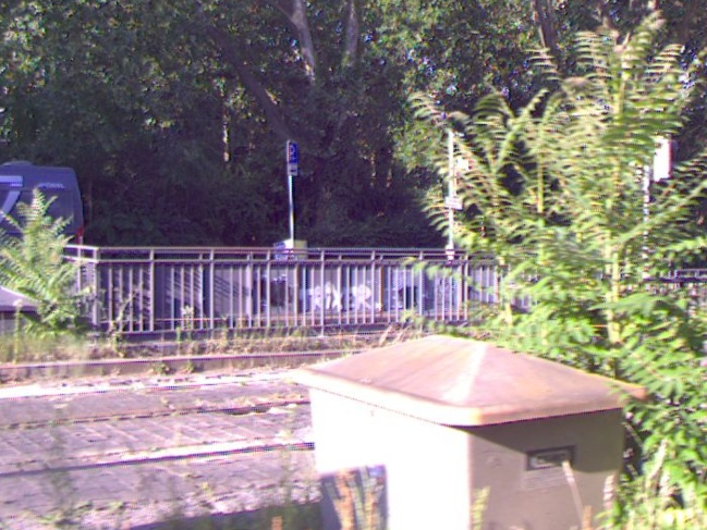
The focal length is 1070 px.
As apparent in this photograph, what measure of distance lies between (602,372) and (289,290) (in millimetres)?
8385

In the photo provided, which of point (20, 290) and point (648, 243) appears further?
point (20, 290)

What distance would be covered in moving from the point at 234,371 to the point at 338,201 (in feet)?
61.3

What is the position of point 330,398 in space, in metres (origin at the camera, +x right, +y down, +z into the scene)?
(-0.20, 1.11, 9.39)

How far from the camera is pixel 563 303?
188 inches

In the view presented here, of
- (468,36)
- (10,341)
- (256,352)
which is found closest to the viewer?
(10,341)

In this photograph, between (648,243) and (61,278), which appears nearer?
(648,243)

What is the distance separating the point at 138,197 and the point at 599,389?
76.1ft

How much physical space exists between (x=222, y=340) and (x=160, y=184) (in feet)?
51.3

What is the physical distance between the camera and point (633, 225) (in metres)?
4.40

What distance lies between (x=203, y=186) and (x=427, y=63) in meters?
17.2

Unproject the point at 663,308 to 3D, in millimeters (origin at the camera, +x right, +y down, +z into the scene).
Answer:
(1264, 170, 4372)

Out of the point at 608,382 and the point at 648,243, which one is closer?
the point at 608,382

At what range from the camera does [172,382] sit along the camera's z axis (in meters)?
10.2

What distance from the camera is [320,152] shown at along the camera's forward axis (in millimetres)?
29626

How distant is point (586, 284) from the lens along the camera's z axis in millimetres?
4708

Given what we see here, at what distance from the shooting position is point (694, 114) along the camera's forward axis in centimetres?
3816

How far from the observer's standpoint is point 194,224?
2788cm

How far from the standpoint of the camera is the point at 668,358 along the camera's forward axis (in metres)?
4.33

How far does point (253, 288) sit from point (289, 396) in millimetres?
5563

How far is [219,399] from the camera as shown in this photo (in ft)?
31.1

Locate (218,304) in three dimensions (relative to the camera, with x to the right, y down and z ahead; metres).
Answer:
(-1.84, 0.51, 14.62)

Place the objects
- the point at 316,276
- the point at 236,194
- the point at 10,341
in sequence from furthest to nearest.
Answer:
the point at 236,194
the point at 316,276
the point at 10,341
